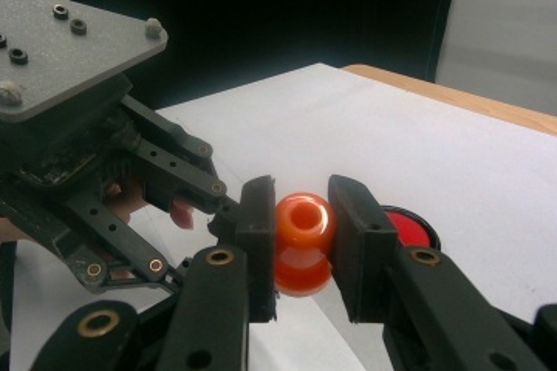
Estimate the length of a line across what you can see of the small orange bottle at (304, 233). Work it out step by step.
Actual size ≈ 3.0 cm
Edges: (303, 296), (306, 192)
Size in the image = √((306 - 303)² + (296 - 192)²) = 104 px
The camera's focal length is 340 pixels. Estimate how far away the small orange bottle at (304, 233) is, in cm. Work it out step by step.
Distance = focal length × actual size / size in the image = 340 × 3.0 / 104 = 9.8 cm
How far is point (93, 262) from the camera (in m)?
0.124
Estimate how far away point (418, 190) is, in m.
0.294
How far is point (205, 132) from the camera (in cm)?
42.5
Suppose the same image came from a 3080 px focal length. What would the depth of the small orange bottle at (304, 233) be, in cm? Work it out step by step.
Distance = focal length × actual size / size in the image = 3080 × 3.0 / 104 = 88.8 cm
